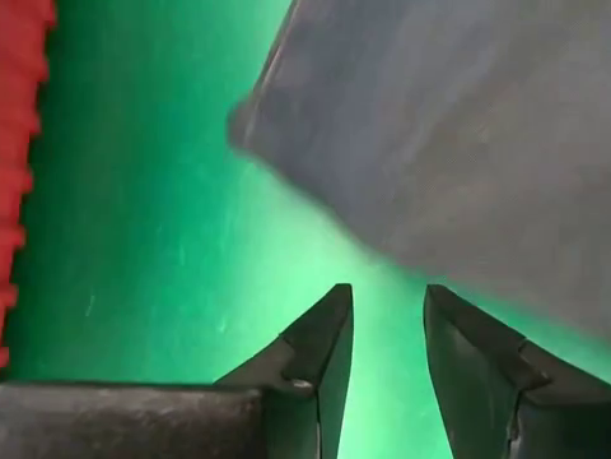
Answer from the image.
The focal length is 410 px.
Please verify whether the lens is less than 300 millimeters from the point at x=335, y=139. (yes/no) Yes
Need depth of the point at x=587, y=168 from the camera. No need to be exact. 182 millimeters
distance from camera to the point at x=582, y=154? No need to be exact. 183 millimeters
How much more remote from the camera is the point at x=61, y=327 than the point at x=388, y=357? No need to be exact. 47 millimeters
